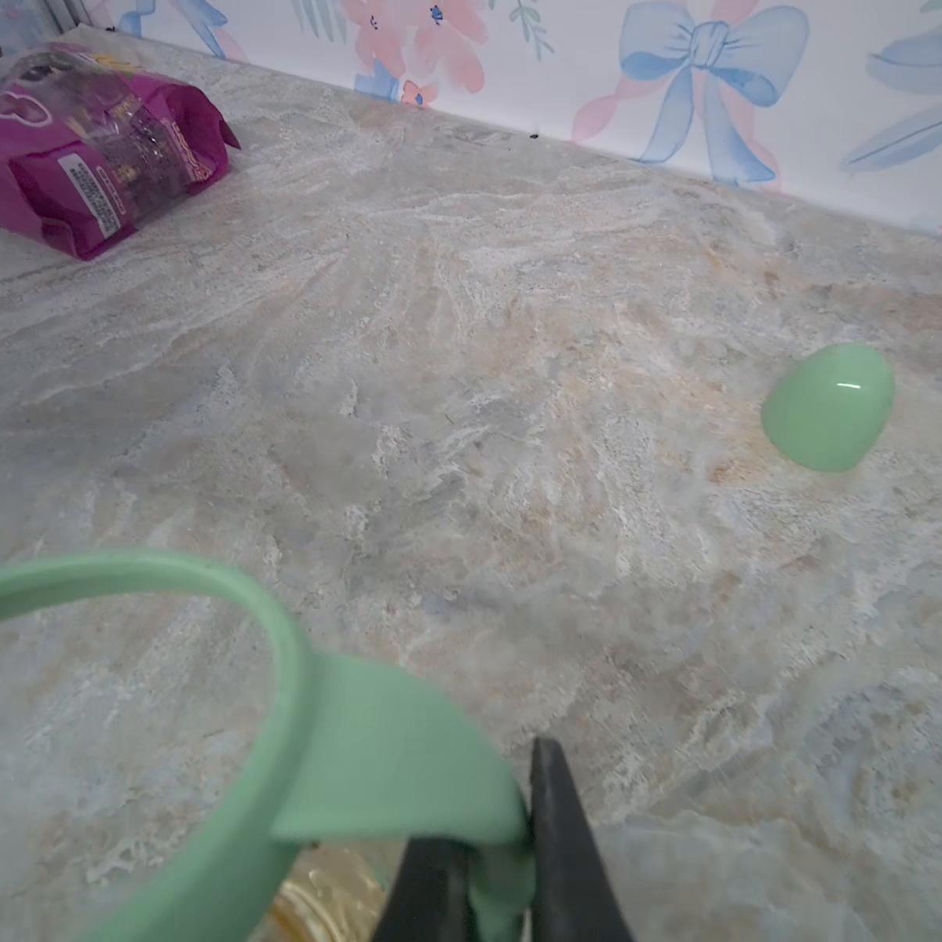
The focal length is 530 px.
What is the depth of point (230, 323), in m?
0.34
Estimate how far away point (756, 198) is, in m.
0.46
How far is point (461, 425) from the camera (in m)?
0.30
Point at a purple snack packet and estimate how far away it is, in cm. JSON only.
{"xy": [56, 145], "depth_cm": 32.7}
